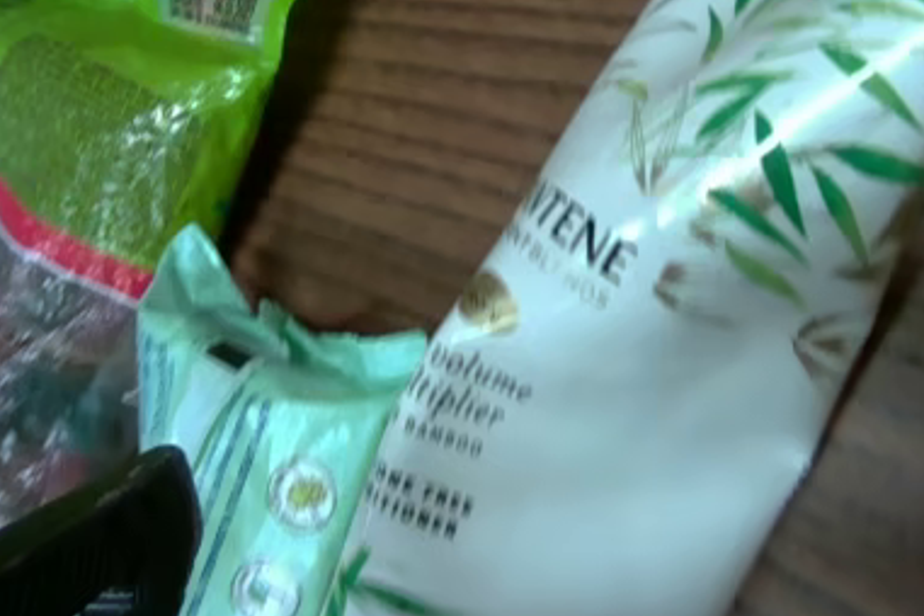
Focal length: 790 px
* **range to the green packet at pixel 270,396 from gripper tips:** 2.7 in
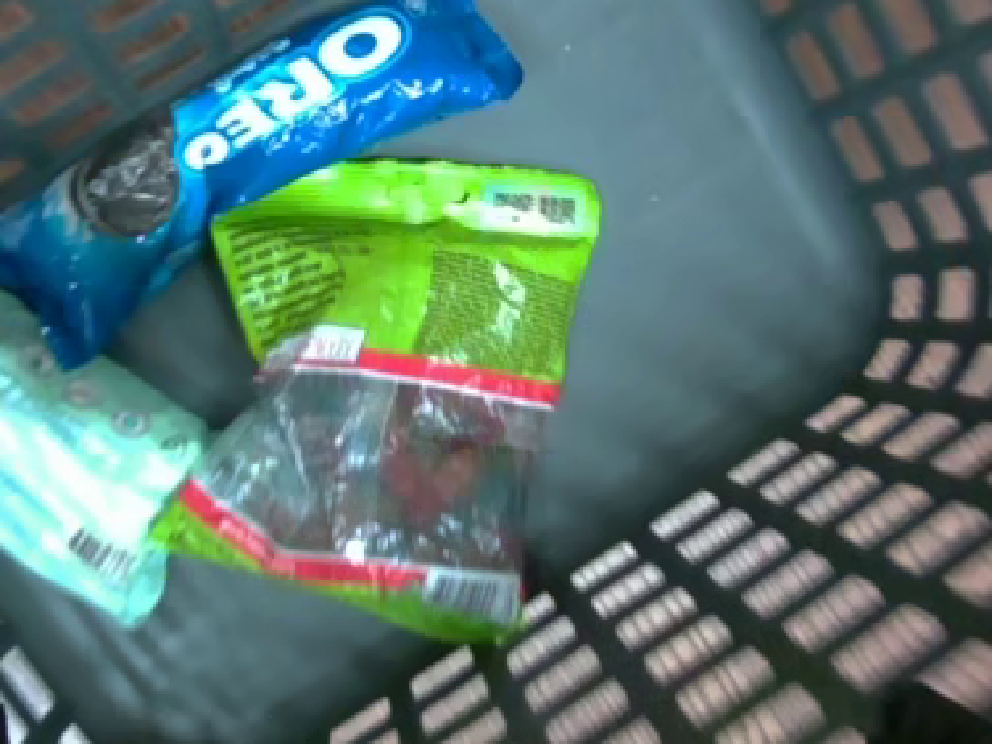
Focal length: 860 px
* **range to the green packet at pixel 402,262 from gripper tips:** 8.6 in
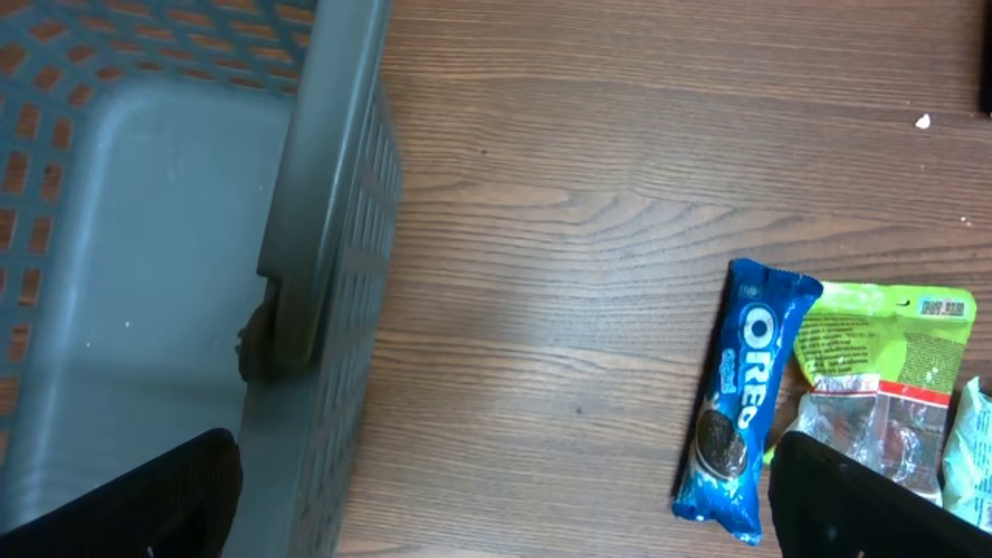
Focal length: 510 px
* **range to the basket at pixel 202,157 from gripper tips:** 14.6 in
